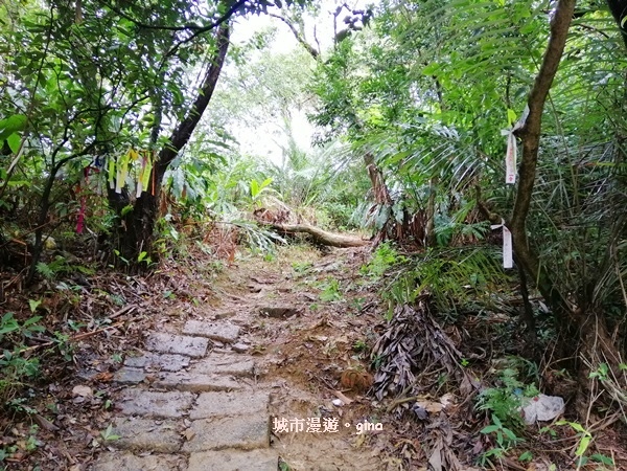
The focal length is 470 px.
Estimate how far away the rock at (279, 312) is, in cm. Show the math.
Opposite edges: (259, 312), (300, 312)
Physical span ≈ 35.3 cm
Span in pixels = 300 − 259 = 41 px
Depth = focal length × physical span ÷ span in pixels = 470 × 35.3 ÷ 41 = 404.7 cm
